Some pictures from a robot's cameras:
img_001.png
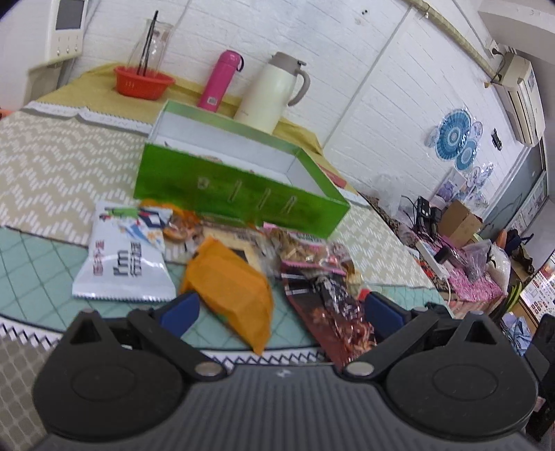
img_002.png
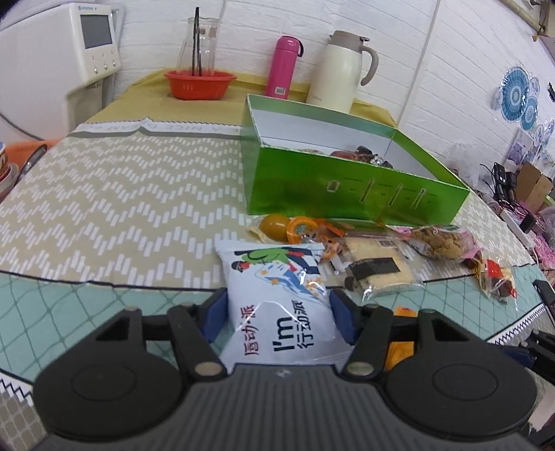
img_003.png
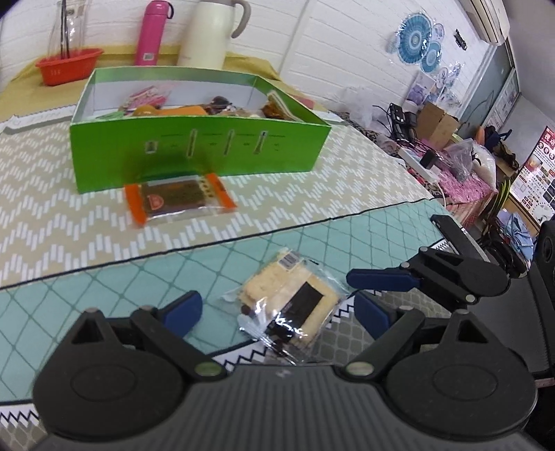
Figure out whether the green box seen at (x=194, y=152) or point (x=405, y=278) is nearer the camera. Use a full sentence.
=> Of the green box seen at (x=194, y=152) and point (x=405, y=278), the one nearer the lens is point (x=405, y=278).
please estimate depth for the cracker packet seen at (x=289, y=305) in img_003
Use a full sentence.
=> Seen from the camera, the cracker packet seen at (x=289, y=305) in img_003 lies at a depth of 16.7 cm.
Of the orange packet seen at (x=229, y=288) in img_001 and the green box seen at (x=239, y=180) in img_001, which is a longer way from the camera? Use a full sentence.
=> Comparing how far the orange packet seen at (x=229, y=288) in img_001 and the green box seen at (x=239, y=180) in img_001 are from the camera, the farther is the green box.
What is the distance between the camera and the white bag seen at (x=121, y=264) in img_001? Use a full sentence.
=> The estimated depth of the white bag seen at (x=121, y=264) in img_001 from the camera is 16.1 cm.
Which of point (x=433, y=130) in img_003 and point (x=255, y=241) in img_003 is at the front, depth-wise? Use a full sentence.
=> Point (x=433, y=130) in img_003 and point (x=255, y=241) in img_003 differ in depth, and the closer of them is point (x=255, y=241) in img_003.
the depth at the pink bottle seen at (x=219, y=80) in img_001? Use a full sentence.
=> Looking through the camera, the pink bottle seen at (x=219, y=80) in img_001 is about 62.6 cm away.
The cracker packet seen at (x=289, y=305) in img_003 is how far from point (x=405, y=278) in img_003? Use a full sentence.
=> The real-world distance between point (x=405, y=278) in img_003 and the cracker packet seen at (x=289, y=305) in img_003 is approximately 8.8 cm.
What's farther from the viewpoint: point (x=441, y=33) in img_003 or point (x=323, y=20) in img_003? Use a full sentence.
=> Comparing point (x=323, y=20) in img_003 and point (x=441, y=33) in img_003, the more distant object is point (x=441, y=33) in img_003.
